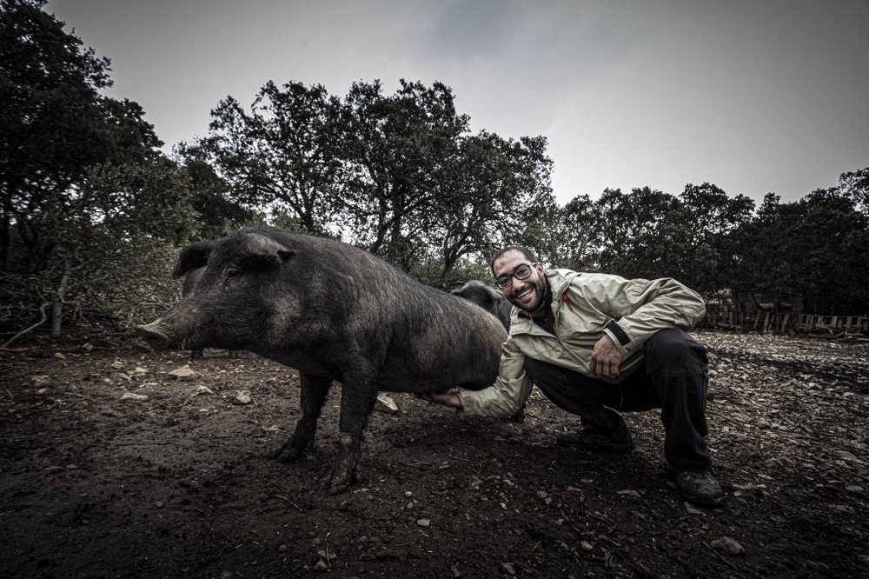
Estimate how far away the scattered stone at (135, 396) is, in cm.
404.7
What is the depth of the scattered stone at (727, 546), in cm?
184.1
